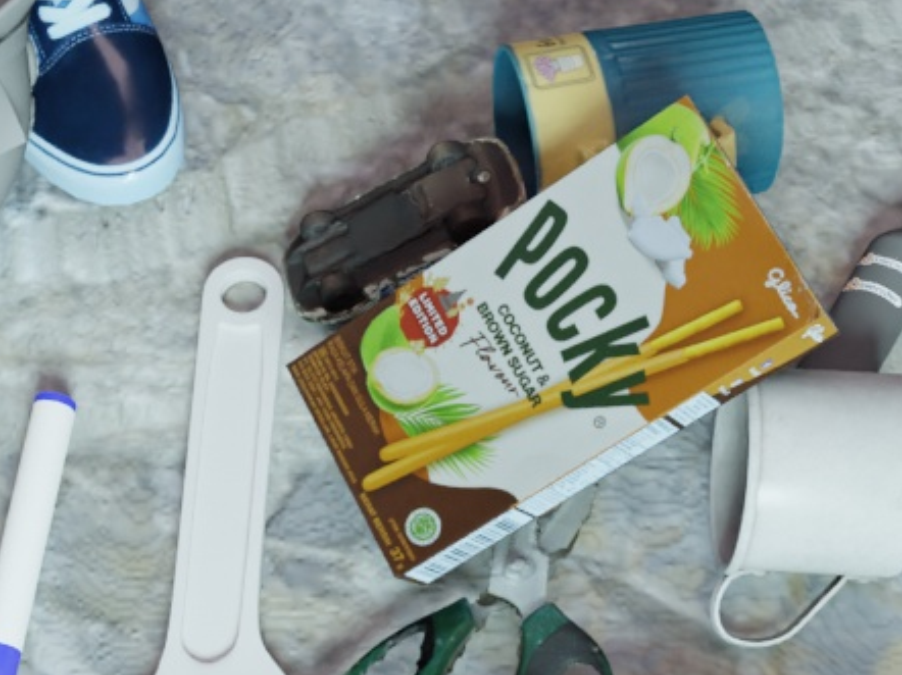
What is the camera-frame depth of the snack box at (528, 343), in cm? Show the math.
Edges: (340, 475), (761, 214)
Physical size across the view ≈ 19.1 cm
Size in pixels = sqrt((761 - 340)^2 + (475 - 214)^2) = 495 px
Focal length ≈ 1870 px
Depth = focal length * physical size / size in pixels = 1870 * 19.1 / 495 = 72.2 cm
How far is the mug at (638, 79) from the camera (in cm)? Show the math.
Edges: (493, 103), (783, 101)
Physical size across the view ≈ 12.2 cm
Size in pixels = sqrt((783 - 493)^2 + (103 - 101)^2) = 290 px
Depth = focal length * physical size / size in pixels = 1870 * 12.2 / 290 = 78.7 cm
